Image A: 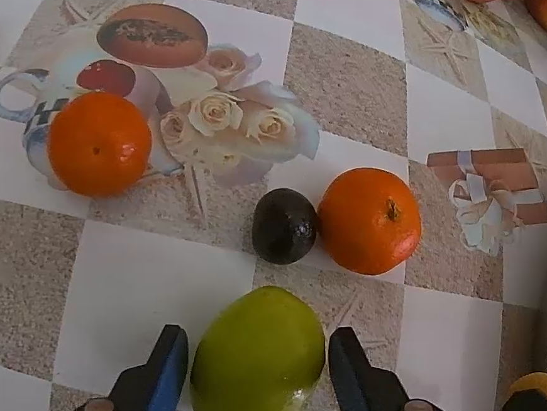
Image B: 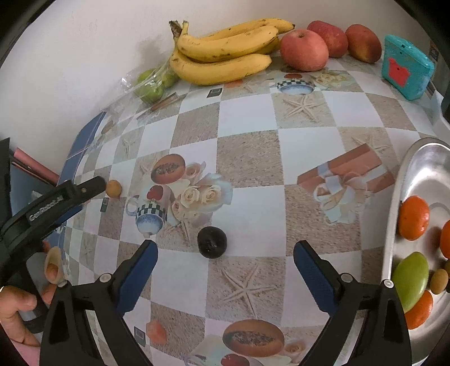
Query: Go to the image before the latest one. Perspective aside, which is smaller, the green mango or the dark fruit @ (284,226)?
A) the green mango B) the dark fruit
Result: B
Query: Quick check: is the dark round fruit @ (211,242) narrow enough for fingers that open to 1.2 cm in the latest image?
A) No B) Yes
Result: A
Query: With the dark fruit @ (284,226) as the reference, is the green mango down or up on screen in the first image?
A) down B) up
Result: A
